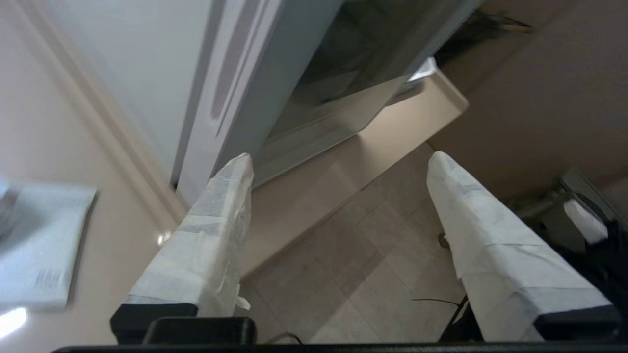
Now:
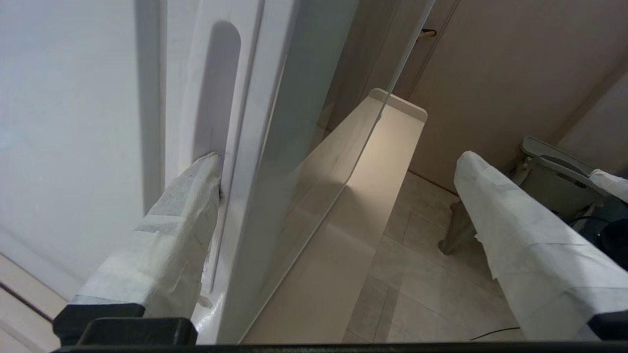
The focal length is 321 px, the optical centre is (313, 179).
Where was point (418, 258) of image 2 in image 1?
[414, 238]
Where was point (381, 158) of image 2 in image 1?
[404, 126]
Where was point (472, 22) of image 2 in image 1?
[573, 32]
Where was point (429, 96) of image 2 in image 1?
[494, 95]
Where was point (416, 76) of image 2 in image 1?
[489, 70]
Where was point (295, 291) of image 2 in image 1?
[282, 190]
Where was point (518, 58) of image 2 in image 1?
[603, 87]
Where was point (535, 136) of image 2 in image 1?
[581, 172]
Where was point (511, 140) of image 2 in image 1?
[555, 168]
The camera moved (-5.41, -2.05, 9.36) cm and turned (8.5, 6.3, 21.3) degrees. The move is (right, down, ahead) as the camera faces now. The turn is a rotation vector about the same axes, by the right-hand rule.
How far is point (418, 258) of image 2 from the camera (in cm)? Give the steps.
In image 1: (414, 238)
Lens distortion: small
With the camera's turn undone = (414, 238) rotated by (-8.5, -6.3, -21.3) degrees = (403, 250)
Parallax in x = 403 - 418 = -15 px
Pixels from centre = 403 - 313 = 90 px
Depth = (focal length · move right - pixels from centre · move ahead) / parallax = (321 · (-5.41) - 90 · 9.36) / (-15) = (-1736.61 - 842.4) / (-15) = -2579.01 / (-15) = 171.9 cm
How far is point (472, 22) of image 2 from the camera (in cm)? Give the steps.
In image 1: (573, 32)
Lens distortion: small
With the camera's turn undone = (573, 32) rotated by (-8.5, -6.3, -21.3) degrees = (453, 27)
Parallax in x = 453 - 472 = -19 px
Pixels from centre = 453 - 313 = 140 px
Depth = (focal length · move right - pixels from centre · move ahead) / parallax = (321 · (-5.41) - 140 · 9.36) / (-19) = (-1736.61 - 1310.4) / (-19) = -3047.01 / (-19) = 160.4 cm
